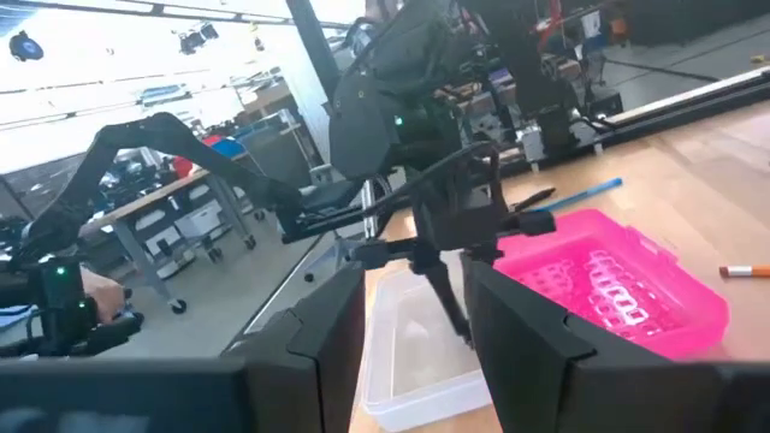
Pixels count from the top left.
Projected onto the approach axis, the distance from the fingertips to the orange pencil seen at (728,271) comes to 7 in.
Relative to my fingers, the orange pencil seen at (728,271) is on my right.
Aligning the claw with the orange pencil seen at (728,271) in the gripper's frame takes 11 in to the right and 4 in down.
